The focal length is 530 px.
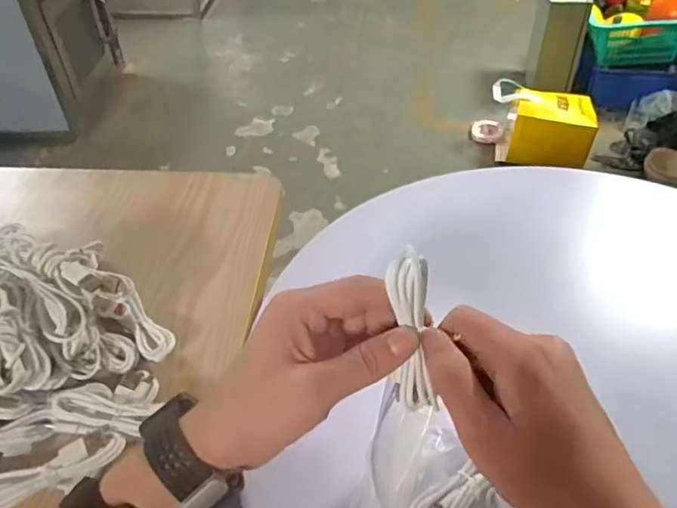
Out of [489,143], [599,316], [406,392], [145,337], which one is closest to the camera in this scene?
[406,392]

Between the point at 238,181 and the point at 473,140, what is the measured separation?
156.5 cm

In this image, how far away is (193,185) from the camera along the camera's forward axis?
62.9cm

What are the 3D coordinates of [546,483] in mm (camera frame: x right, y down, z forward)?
(89, 98, 228)

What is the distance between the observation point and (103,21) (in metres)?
2.276

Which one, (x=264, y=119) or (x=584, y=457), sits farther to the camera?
(x=264, y=119)

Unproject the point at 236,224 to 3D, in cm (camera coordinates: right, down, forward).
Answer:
(-10.9, -3.1, 57.4)

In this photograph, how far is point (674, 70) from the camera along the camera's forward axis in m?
2.054

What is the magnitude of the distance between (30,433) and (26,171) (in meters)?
0.402

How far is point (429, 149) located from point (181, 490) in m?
1.855

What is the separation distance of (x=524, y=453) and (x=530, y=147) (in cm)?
179.5

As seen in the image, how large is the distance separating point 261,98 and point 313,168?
599 millimetres

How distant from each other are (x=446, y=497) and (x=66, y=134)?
2.223m

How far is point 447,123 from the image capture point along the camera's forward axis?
83.31 inches

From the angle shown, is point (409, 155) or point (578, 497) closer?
point (578, 497)

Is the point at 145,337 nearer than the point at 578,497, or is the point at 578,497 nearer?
the point at 578,497

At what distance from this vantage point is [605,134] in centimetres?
207.5

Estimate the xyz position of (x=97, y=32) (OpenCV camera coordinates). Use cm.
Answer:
(-100.2, -92.3, 221.9)

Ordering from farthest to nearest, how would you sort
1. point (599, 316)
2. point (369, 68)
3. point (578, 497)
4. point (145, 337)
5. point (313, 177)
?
point (369, 68) > point (313, 177) > point (599, 316) > point (145, 337) > point (578, 497)

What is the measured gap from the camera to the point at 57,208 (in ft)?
1.971

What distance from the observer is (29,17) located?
71.55 inches

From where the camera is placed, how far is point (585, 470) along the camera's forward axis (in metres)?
0.224

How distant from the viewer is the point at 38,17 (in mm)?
1839
